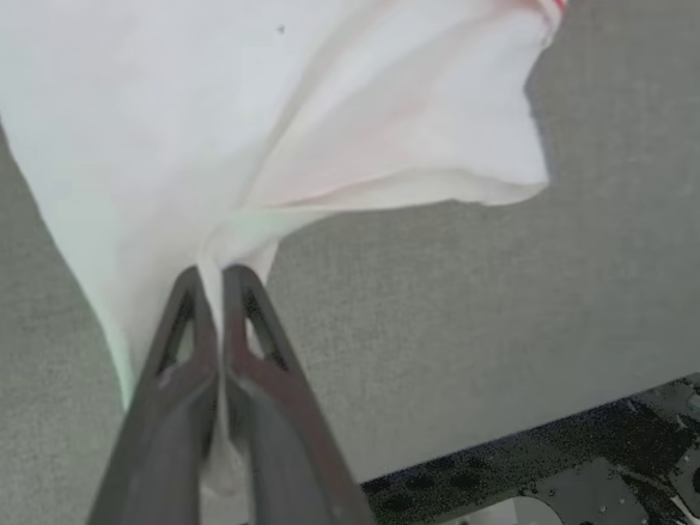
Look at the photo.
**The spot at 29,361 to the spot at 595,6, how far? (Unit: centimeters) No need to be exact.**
roughly 21cm

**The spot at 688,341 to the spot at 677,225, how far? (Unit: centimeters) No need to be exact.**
roughly 5cm

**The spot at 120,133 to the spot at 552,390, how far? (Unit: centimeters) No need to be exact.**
roughly 18cm

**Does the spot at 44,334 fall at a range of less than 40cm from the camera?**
yes

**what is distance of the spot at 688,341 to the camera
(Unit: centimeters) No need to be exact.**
roughly 25cm

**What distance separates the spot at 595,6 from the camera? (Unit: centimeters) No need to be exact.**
roughly 21cm

